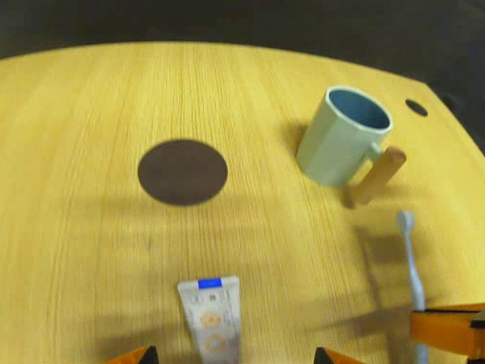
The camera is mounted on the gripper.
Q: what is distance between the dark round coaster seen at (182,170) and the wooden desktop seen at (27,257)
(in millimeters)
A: 185 mm
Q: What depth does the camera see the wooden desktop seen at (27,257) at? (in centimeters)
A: 23.0 cm
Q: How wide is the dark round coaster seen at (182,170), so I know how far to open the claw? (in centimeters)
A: 9.6 cm
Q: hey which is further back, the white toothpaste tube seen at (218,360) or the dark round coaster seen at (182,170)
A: The dark round coaster
